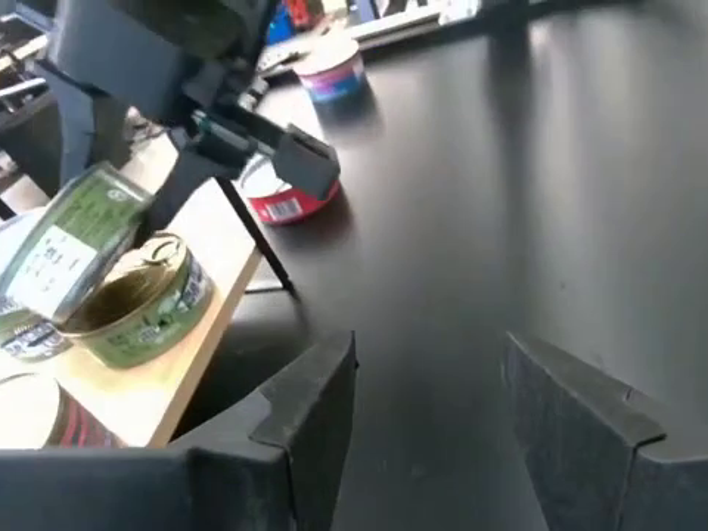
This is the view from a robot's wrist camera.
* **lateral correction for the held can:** left
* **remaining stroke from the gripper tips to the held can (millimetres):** 121
